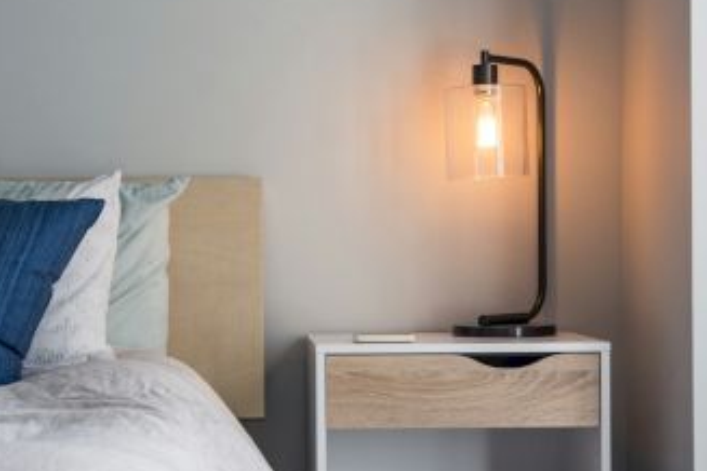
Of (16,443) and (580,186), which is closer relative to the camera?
(16,443)

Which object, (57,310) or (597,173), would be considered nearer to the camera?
(57,310)

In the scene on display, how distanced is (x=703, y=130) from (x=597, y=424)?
0.62 metres

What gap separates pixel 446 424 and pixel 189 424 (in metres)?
0.96

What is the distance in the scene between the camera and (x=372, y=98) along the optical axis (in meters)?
3.29

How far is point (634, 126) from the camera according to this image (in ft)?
10.5

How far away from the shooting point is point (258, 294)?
126 inches

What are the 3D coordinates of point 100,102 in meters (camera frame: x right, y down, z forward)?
(-0.56, -0.29, 3.25)

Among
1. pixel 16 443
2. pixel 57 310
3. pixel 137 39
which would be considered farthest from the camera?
pixel 137 39

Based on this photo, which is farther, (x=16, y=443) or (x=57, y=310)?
(x=57, y=310)

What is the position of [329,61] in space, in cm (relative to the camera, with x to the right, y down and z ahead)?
(-5, -38, 328)

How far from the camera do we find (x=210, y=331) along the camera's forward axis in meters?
3.18

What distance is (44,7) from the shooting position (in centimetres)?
324

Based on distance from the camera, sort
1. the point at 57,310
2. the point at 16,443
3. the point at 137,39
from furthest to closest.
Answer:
1. the point at 137,39
2. the point at 57,310
3. the point at 16,443

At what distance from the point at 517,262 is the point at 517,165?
0.26 metres

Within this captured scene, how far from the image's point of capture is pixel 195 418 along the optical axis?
2.18 m

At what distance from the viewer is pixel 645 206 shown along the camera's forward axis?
312 cm

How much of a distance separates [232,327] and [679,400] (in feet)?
3.07

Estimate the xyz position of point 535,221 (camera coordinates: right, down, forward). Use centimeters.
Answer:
(40, -3, 333)

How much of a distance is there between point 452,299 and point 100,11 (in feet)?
3.29

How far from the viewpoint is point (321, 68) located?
3.28m

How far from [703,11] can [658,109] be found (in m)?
0.28

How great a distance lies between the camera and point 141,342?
9.94 feet
